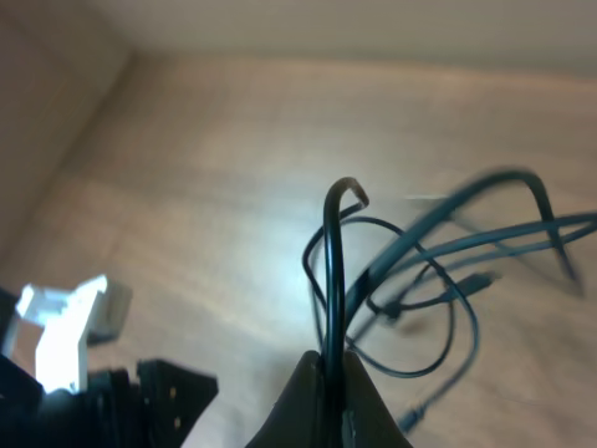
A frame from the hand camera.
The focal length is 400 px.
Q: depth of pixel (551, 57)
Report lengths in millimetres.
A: approximately 404mm
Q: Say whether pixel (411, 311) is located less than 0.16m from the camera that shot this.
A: no
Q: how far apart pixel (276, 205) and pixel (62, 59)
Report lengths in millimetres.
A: approximately 515mm
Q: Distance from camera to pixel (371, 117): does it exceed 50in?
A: no
